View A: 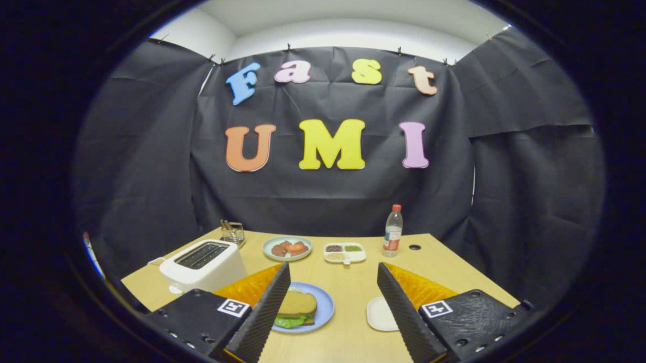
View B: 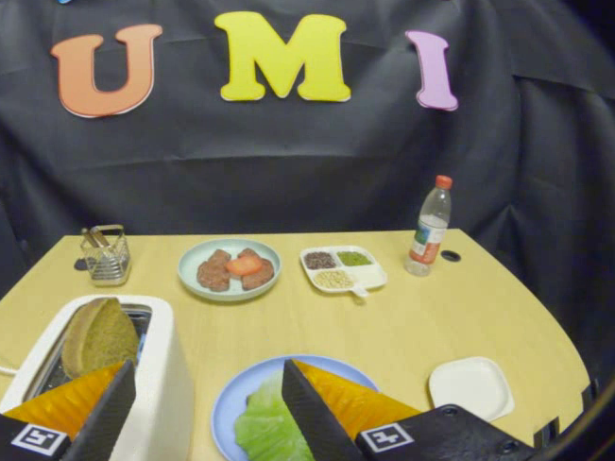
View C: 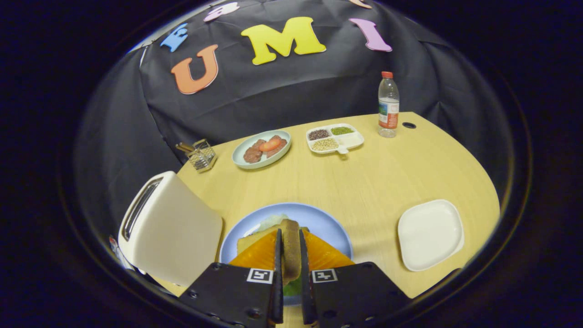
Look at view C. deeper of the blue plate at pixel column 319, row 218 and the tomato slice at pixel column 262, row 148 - the tomato slice
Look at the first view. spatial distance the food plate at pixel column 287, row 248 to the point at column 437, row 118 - 1140 millimeters
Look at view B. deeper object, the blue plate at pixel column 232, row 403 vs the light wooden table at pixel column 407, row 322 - the light wooden table
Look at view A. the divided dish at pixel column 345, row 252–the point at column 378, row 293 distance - 263 millimeters
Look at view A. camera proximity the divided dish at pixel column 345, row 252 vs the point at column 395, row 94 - the divided dish at pixel column 345, row 252
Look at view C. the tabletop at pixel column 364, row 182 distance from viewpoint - 285 millimeters
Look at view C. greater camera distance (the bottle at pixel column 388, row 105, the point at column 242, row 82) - the point at column 242, row 82
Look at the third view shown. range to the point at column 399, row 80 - 505 millimeters
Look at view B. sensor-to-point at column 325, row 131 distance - 813 millimeters
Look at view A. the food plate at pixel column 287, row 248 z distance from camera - 639 millimeters
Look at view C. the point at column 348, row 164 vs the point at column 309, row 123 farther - the point at column 309, row 123
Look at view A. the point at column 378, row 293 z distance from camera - 382 millimeters
